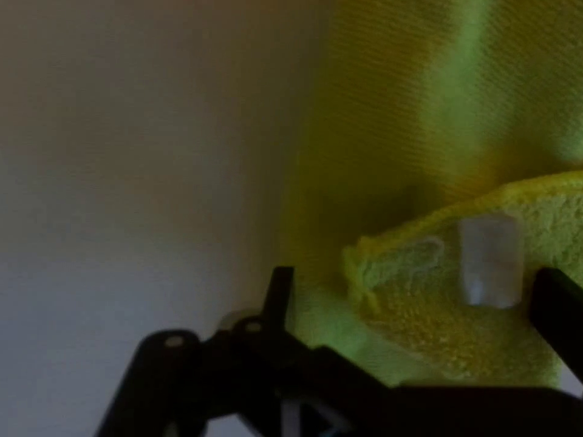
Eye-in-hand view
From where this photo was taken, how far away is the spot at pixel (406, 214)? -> Approximately 14.9 centimeters
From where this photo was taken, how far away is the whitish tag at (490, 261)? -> Approximately 14.3 centimeters
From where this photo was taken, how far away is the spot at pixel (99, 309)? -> Approximately 18.8 centimeters
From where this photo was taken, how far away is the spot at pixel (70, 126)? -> Approximately 15.8 centimeters
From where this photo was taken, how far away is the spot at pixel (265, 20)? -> Approximately 13.9 centimeters
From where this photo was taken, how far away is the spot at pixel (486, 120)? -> Approximately 13.9 centimeters
